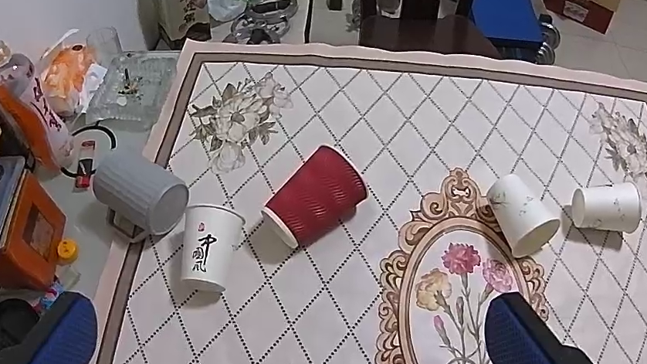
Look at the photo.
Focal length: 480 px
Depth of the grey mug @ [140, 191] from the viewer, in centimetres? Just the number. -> 55.7
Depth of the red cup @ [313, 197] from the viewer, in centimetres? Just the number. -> 55.2
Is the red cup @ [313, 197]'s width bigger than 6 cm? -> yes
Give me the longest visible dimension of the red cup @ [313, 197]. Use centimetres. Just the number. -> 12.0
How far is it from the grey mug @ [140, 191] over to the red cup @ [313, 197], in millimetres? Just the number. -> 210
